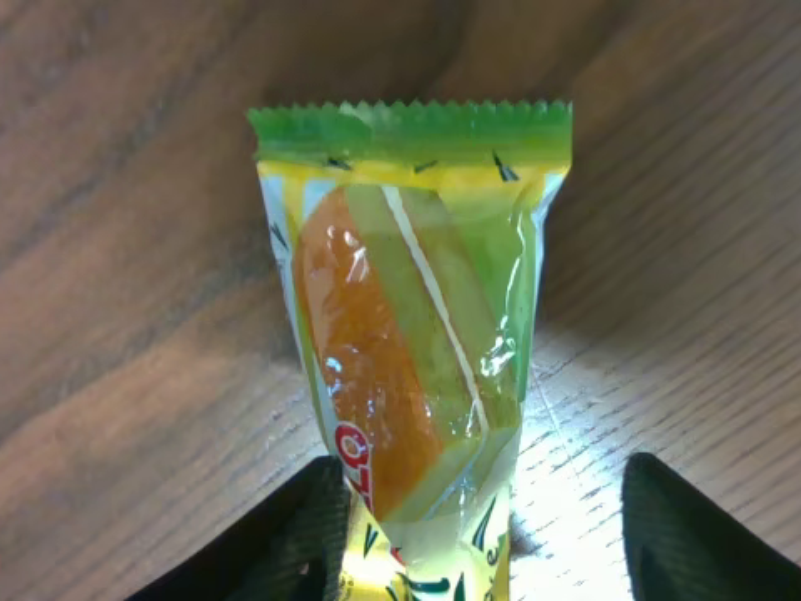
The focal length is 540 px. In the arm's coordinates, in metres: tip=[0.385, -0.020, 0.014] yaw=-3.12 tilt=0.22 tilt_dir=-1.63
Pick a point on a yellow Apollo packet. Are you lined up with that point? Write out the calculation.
Yellow Apollo packet: pixel (409, 186)
Where the gripper would land: (476, 496)
Error right in the image ~ -0.010 m
Error up in the image ~ 0.053 m
Image right, in the arm's axes = (cos(yaw), sin(yaw)) = (cos(-3.12), sin(-3.12)) = (-1.000, -0.022)
Image up, in the arm's axes = (-sin(yaw), cos(yaw)) = (0.022, -1.000)
Move = error right * image right + error up * image up = -0.010 * (-1.000, -0.022) + 0.053 * (0.022, -1.000) = (0.011, -0.053) m
New position = tip + move = (0.385, -0.020) + (0.011, -0.053) = (0.396, -0.073) m
Distance to move = sqrt(0.011**2 + (-0.053)**2) = 0.054 m
Lined up (within 0.02 m)? 0.054 >= 0.02, so no
